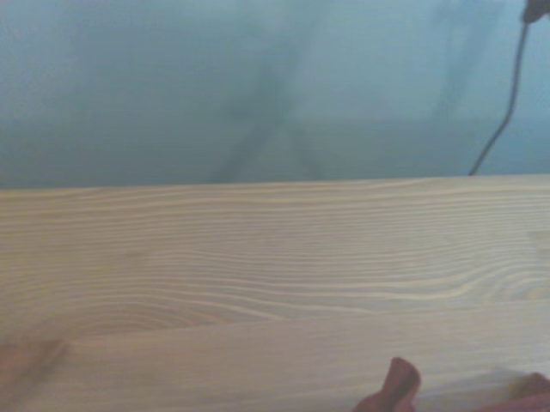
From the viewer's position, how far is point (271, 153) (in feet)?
2.549

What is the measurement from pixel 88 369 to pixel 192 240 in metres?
0.090

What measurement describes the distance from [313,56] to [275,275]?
1.251ft

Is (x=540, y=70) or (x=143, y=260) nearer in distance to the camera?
(x=143, y=260)

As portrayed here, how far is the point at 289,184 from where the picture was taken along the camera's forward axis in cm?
34.8

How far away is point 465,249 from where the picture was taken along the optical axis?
1.129 feet

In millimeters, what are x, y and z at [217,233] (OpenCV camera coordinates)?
(-34, 15, 323)

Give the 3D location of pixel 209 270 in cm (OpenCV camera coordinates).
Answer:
(-3.8, 3.7, 31.0)

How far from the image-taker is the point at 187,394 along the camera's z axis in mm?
275

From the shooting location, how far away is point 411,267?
0.330 m

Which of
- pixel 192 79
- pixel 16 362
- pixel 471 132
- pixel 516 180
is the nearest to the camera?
pixel 16 362

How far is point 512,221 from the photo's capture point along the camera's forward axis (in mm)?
362

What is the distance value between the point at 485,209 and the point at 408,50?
0.336m

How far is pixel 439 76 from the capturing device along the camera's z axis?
687 millimetres

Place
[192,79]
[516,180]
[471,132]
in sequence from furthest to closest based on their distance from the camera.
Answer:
[471,132] → [192,79] → [516,180]

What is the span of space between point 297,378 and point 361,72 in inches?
18.35

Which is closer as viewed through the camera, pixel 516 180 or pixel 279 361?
pixel 279 361

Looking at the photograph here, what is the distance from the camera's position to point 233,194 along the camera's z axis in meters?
0.338

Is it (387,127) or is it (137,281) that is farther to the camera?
(387,127)

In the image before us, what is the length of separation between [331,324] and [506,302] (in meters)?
0.113

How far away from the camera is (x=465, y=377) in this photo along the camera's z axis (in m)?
0.299

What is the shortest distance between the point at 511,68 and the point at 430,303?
494 mm

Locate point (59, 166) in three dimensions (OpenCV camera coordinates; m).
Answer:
(-0.293, -0.059, 0.731)
